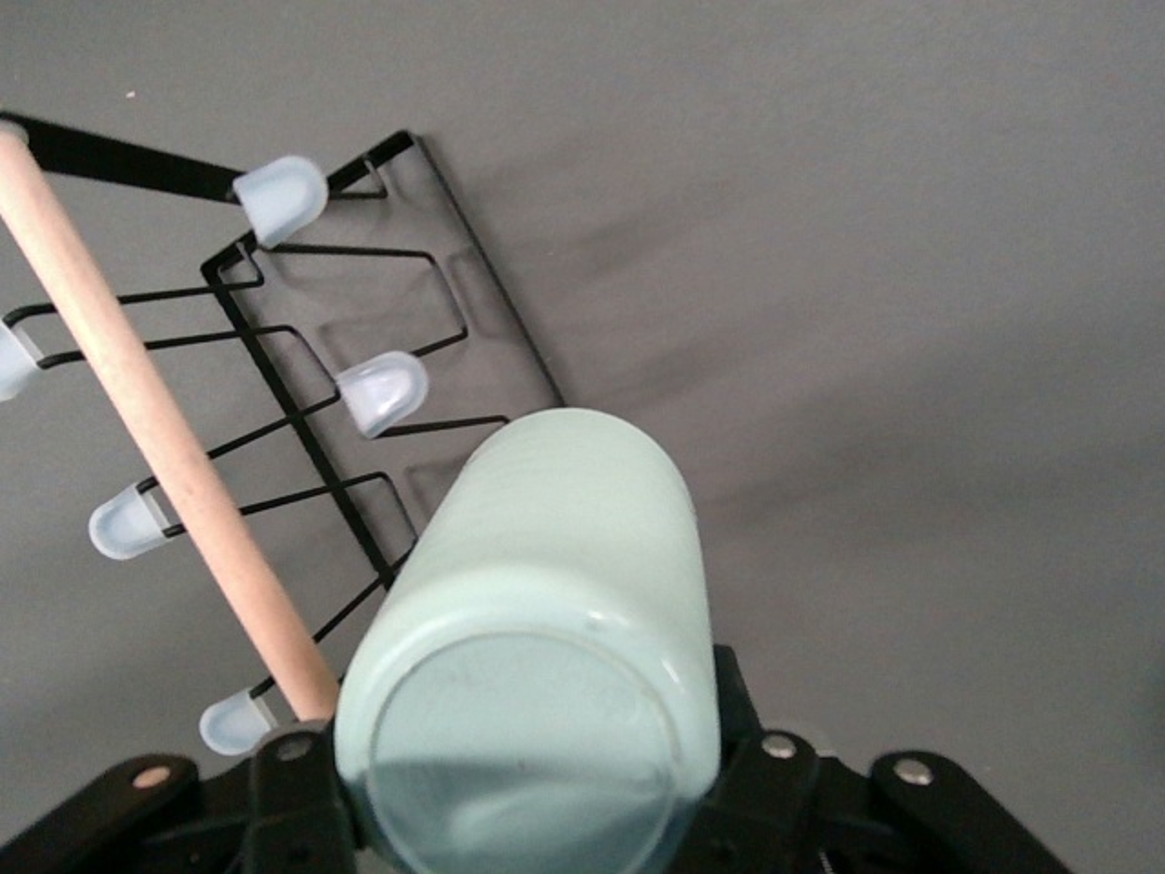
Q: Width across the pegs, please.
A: roughly 2.6 cm
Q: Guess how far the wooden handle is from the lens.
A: roughly 18.7 cm
